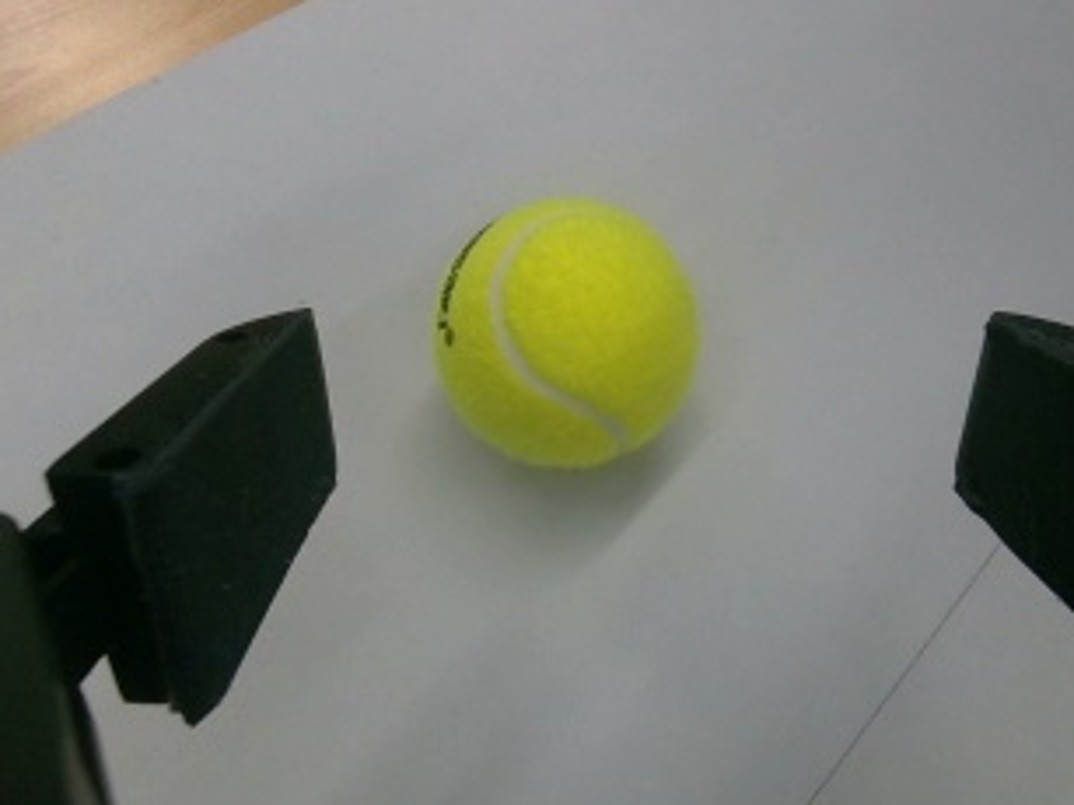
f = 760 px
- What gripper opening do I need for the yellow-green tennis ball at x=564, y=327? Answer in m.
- 0.061 meters
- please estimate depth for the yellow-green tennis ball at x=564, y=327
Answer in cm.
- 16.3 centimeters
